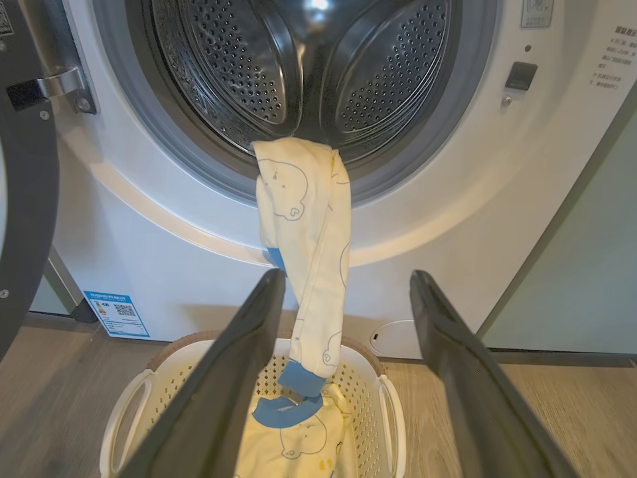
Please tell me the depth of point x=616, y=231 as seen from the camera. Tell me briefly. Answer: Measured from the camera, point x=616, y=231 is 34.6 centimetres away.
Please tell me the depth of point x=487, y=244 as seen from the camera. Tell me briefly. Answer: Measured from the camera, point x=487, y=244 is 37.1 centimetres away.
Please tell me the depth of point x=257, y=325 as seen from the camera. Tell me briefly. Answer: Measured from the camera, point x=257, y=325 is 8.6 centimetres away.
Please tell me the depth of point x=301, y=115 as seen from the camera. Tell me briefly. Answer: Measured from the camera, point x=301, y=115 is 36.7 centimetres away.
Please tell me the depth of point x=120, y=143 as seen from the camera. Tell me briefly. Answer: Measured from the camera, point x=120, y=143 is 34.3 centimetres away.
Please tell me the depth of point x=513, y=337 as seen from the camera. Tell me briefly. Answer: Measured from the camera, point x=513, y=337 is 49.5 centimetres away.
